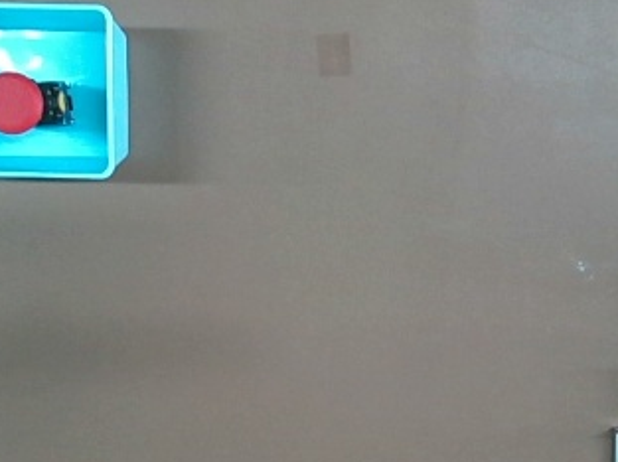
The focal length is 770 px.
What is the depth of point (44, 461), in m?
0.588
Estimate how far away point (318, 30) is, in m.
0.550
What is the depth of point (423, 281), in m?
0.579
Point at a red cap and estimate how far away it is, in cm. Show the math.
Position in the image: (10, 101)
Edge pixels: (10, 72), (10, 133)
Size in the image = 133 − 72 = 61 px
Real size ≈ 3.8 cm
Distance from the camera = focal length × real size ÷ size in the image = 770 × 3.8 ÷ 61 = 48.0 cm
